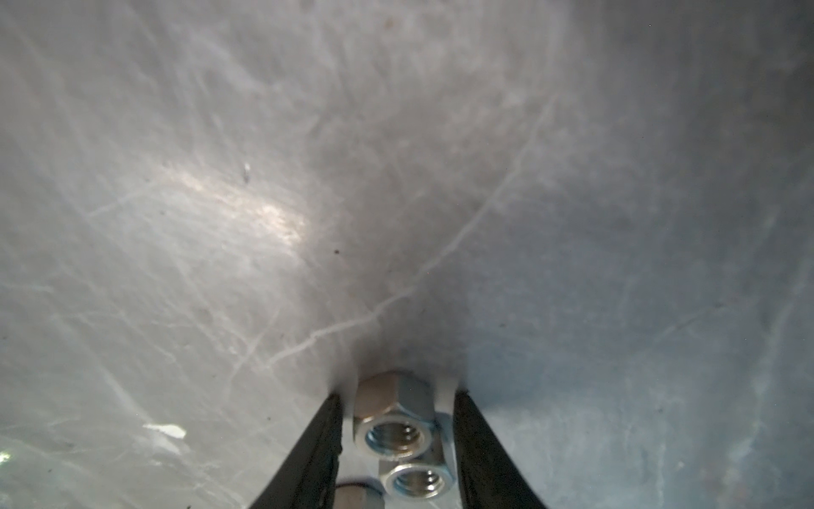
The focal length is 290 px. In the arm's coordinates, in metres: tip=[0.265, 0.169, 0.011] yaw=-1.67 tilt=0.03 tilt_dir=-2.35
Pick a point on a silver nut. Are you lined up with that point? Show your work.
Silver nut: pixel (394, 407)
Spot straight below the gripper: (400, 411)
Gap right in the picture ≈ -0.001 m
Gap up in the picture ≈ 0.015 m
Picture right, in the arm's axes = (cos(yaw), sin(yaw)) = (cos(-1.67), sin(-1.67)) = (-0.099, -0.995)
Picture up, in the arm's axes = (-sin(yaw), cos(yaw)) = (0.995, -0.099)
Move = gap right × picture right + gap up × picture up = -0.001 × (-0.099, -0.995) + 0.015 × (0.995, -0.099) = (0.015, 0.000) m
Goal = tip + move = (0.265, 0.169) + (0.015, 0.000) = (0.280, 0.169) m
Length of the move = √(0.015² + 0.000²) = 0.015 m
Lined up (within 0.02 m)? 0.015 < 0.02, so yes
